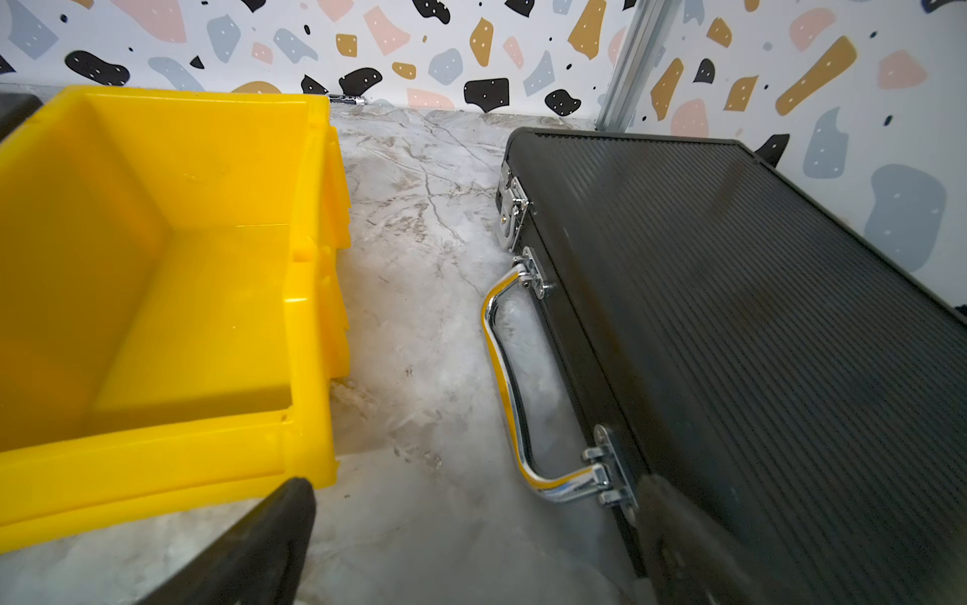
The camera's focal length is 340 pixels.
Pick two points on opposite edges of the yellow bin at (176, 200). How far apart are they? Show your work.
Real span: about 18.1 cm
Edges: (174, 92), (174, 510)
Span in the image = 510 - 92 = 418 px
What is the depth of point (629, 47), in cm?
39.5
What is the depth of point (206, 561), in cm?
6.5
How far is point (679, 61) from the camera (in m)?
0.37
